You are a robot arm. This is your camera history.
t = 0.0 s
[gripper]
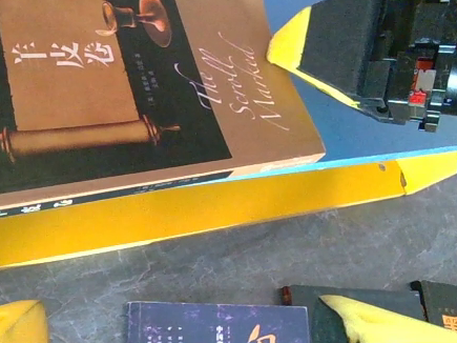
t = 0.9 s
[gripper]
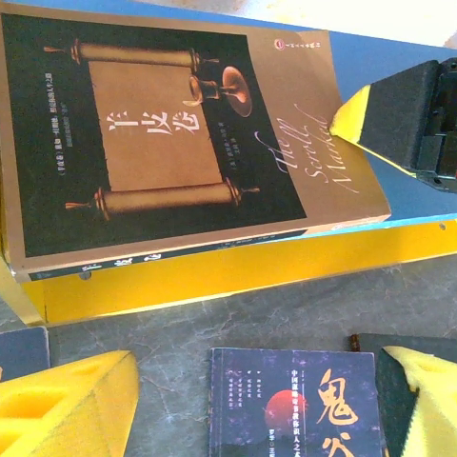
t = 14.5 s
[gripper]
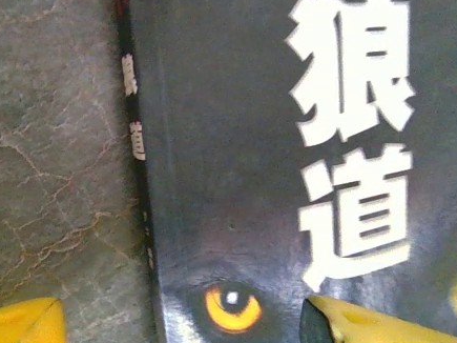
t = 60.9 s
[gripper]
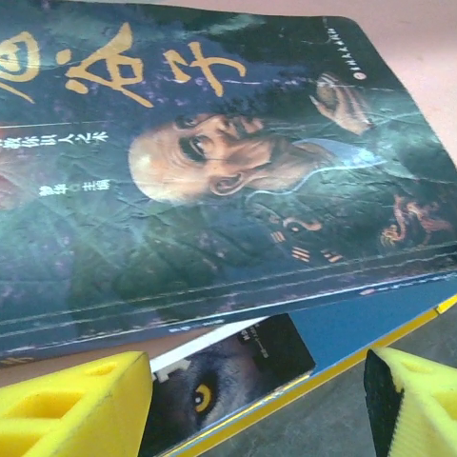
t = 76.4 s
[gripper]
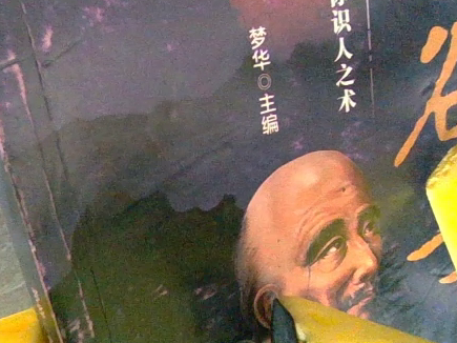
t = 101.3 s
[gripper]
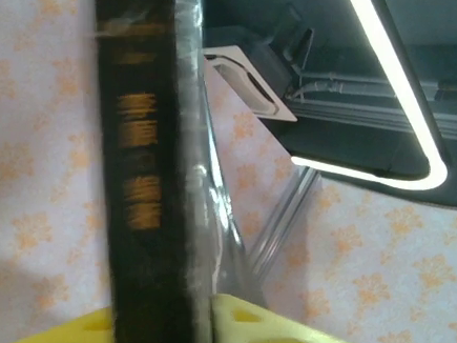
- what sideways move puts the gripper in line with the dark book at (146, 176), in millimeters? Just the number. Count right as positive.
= -5
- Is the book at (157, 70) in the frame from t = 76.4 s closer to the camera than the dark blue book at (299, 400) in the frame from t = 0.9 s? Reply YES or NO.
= YES.
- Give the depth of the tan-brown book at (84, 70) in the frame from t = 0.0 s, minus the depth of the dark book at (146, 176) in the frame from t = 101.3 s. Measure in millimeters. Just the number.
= 144
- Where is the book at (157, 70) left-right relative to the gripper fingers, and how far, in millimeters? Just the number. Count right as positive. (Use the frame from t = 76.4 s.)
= -4
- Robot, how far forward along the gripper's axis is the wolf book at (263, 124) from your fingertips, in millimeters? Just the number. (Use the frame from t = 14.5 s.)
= 46
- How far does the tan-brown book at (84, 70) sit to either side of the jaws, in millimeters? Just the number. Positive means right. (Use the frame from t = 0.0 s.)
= -48
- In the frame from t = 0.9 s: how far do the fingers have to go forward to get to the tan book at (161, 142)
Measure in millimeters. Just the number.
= 130
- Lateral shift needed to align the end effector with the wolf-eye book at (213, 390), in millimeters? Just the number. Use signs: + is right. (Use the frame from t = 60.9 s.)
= -35
